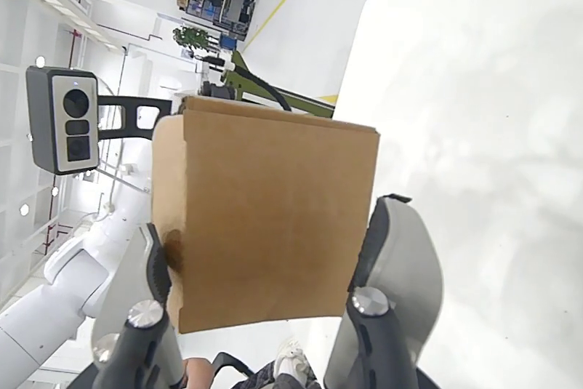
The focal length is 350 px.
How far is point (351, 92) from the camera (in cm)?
58.0
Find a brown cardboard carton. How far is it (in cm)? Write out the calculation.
Location: (261, 197)
Edges: (241, 323), (270, 108)
Size in pixels = √((270 − 241)² + (323 − 108)²) = 217 px
True size ≈ 8.3 cm
Depth = focal length × true size / size in pixels = 350 × 8.3 / 217 = 13.4 cm
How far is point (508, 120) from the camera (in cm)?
28.5
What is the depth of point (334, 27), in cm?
218.5
